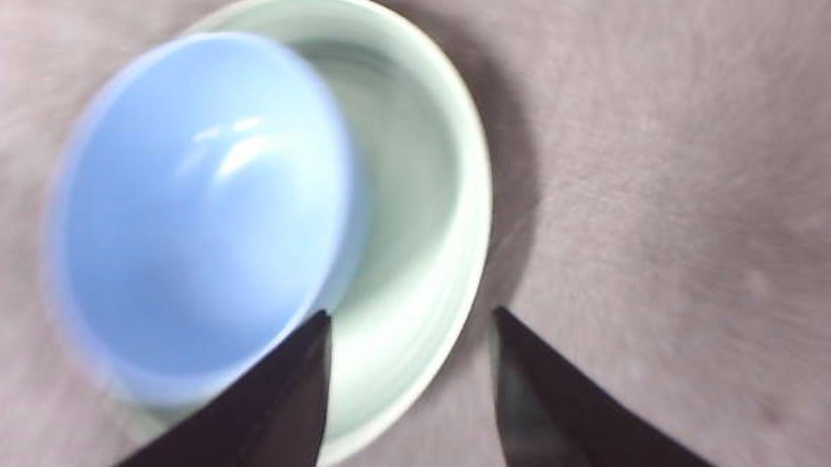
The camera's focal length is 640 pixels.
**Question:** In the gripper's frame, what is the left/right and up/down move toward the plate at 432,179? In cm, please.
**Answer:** 0.9 cm to the right and 2.2 cm down

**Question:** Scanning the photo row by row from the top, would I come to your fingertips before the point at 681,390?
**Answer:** yes

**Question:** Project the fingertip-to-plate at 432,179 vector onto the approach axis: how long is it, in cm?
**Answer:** 13.5 cm

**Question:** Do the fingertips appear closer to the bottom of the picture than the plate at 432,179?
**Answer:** yes

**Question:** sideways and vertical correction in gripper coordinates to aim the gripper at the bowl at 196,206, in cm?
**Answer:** 9.6 cm to the left and 4.6 cm down

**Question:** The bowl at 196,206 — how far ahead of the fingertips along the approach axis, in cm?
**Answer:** 16.2 cm

